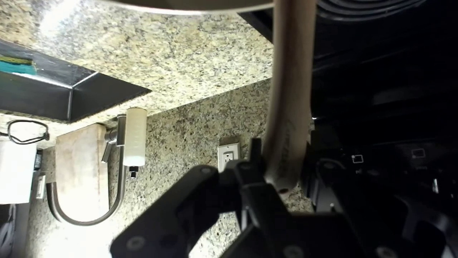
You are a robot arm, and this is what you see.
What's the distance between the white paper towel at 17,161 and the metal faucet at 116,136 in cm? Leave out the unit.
71.1
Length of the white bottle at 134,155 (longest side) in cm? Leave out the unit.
18.4
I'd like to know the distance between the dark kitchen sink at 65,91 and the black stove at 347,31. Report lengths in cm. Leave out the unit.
105.3
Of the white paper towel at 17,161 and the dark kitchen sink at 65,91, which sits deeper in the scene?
white paper towel
